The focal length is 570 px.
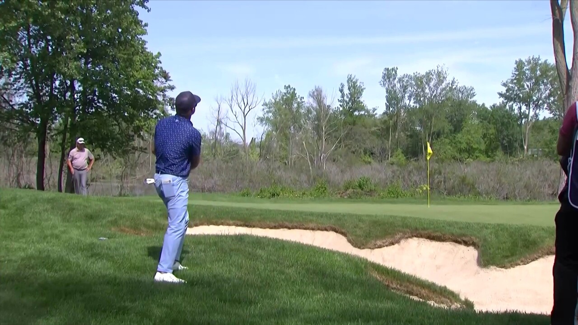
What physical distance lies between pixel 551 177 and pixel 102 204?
824 inches

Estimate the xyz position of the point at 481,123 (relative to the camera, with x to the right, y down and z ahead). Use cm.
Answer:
(2399, -493, 7156)

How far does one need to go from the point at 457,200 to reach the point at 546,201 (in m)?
4.26

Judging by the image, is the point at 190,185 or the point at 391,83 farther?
the point at 391,83

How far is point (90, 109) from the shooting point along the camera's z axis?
1105 inches

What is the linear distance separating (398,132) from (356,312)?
219 feet

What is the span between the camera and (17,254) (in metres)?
7.00

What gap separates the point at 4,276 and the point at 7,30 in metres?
22.9

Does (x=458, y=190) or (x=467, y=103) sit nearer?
(x=458, y=190)

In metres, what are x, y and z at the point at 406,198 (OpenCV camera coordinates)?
(4.96, 1.51, 24.17)

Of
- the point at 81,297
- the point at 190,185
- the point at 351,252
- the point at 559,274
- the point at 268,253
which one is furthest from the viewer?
the point at 190,185

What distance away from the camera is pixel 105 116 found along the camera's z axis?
27.8 meters

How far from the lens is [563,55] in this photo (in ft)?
62.6

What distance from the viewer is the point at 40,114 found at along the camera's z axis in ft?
88.0

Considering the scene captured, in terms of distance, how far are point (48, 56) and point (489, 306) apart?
2367 cm

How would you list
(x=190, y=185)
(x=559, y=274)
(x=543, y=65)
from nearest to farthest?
1. (x=559, y=274)
2. (x=190, y=185)
3. (x=543, y=65)

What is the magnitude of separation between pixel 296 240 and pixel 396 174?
58.7ft

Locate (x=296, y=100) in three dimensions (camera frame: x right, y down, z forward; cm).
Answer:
(98, -768, 7088)

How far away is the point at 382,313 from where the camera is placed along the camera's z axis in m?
4.62

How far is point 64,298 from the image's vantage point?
16.0ft

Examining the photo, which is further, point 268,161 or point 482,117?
point 482,117

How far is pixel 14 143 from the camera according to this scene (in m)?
29.8

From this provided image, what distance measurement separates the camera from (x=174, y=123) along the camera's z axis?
5840mm
